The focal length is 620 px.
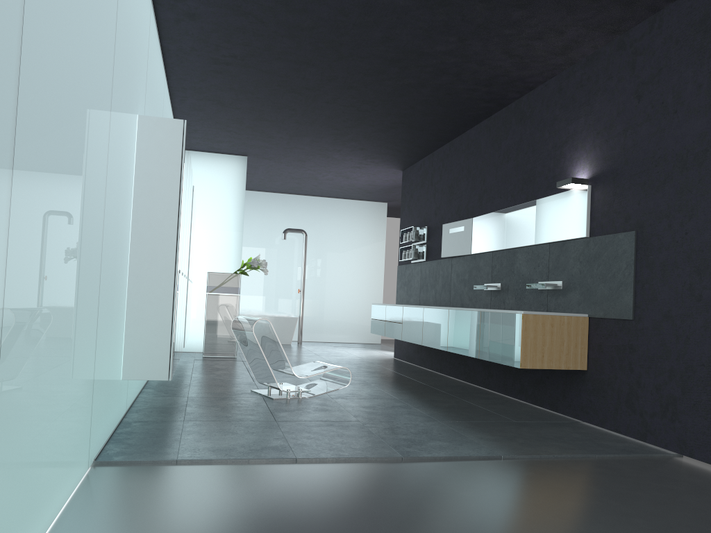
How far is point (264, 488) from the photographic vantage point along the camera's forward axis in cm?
361

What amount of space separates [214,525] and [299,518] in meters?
0.43

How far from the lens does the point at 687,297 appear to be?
4.92 metres

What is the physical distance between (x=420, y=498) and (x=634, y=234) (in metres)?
3.37

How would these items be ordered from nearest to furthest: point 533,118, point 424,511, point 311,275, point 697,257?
point 424,511 → point 697,257 → point 533,118 → point 311,275

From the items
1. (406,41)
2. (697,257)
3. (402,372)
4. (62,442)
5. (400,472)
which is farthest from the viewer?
(402,372)

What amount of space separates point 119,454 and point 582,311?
14.8ft

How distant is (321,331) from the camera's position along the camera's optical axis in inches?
627

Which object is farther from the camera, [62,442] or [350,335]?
[350,335]

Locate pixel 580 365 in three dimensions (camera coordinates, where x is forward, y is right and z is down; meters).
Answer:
(6.13, 2.24, 0.85)

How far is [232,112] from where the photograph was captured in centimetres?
907

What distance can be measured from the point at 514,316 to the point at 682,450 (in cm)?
189

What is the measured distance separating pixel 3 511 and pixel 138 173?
11.5 feet

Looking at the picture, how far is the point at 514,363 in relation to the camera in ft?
20.0

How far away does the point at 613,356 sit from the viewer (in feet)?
18.9

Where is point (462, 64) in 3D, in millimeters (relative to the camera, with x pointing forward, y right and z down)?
(6832, 1183, -2395)

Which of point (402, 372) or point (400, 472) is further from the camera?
point (402, 372)

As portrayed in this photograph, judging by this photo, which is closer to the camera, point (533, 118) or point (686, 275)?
point (686, 275)

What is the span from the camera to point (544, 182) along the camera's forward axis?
282 inches

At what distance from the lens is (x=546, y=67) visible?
6813 mm

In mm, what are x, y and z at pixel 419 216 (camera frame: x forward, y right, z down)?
(11331, 1182, -1174)

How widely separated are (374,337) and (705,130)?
39.2ft

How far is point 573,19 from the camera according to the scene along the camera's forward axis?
565 centimetres
